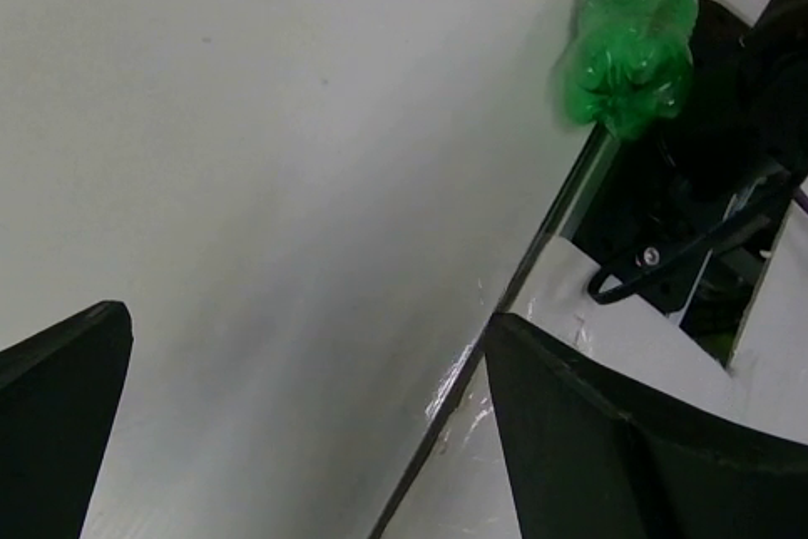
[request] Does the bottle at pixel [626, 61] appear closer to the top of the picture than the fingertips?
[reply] yes
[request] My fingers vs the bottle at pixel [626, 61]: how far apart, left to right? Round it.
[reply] 15 centimetres to the right
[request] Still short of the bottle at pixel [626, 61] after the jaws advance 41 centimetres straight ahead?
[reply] no
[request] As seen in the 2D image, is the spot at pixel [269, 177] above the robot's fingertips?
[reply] yes
